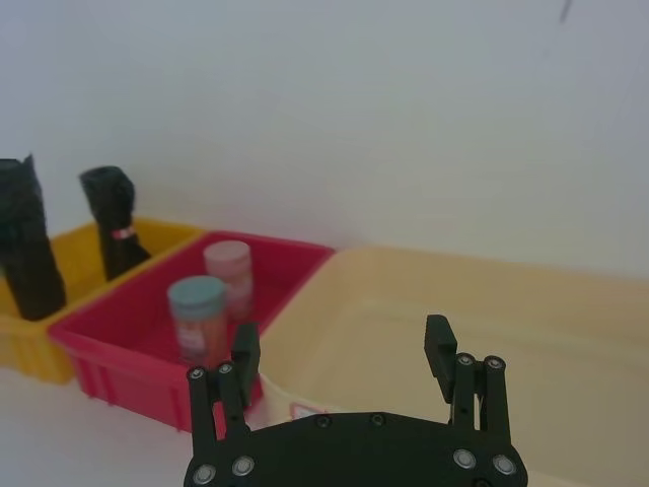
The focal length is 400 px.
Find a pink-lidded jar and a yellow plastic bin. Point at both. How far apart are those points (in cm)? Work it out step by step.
Pink-lidded jar: at (228, 263), depth ≈ 41.7 cm
Yellow plastic bin: at (27, 350), depth ≈ 35.1 cm
Gap in the image plane ≈ 18.0 cm
Depth gap = 41.7 − 35.1 = 6.6 cm
Straight-line distance = √(gap in the image plane² + depth gap²) = √(18.0² + 6.6²) = 19.2 cm
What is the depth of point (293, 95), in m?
0.43
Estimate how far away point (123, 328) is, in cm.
39.1
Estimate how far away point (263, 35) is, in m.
0.42
